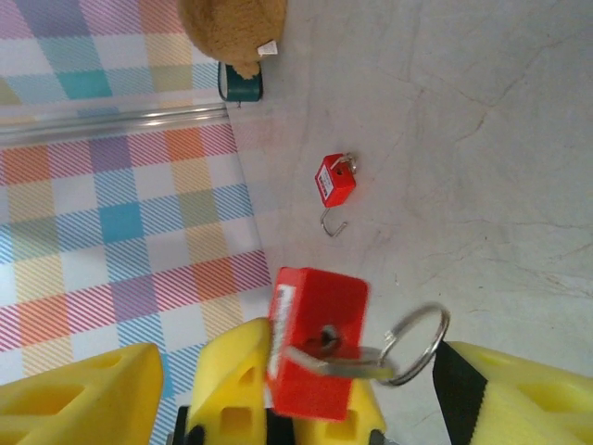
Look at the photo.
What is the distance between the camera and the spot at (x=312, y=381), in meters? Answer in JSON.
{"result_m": 0.111}
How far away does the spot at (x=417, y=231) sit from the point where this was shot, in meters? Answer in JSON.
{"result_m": 0.279}
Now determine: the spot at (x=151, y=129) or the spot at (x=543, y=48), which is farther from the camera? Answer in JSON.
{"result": "spot at (x=151, y=129)"}
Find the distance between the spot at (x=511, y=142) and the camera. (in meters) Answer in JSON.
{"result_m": 0.188}
